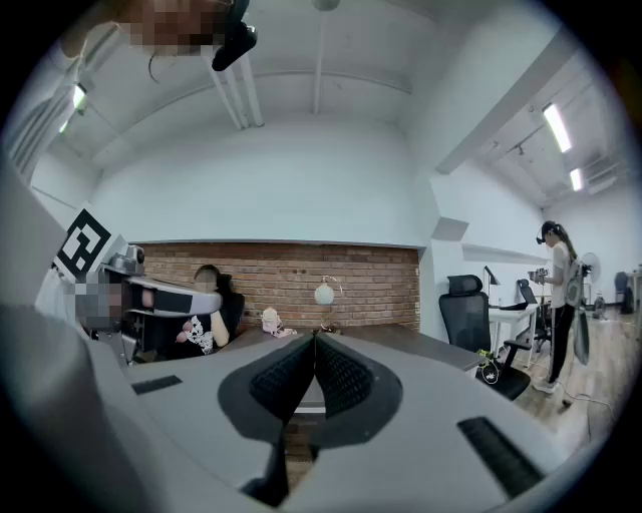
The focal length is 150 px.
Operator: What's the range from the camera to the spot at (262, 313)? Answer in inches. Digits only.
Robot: 44.0
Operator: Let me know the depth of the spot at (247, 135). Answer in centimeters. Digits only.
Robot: 124.6
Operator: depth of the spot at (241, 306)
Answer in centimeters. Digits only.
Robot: 99.9
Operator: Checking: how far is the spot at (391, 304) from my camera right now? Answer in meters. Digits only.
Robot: 1.200
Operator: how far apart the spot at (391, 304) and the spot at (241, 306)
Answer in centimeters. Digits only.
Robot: 120.1
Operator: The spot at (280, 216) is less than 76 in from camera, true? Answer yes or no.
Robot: Yes
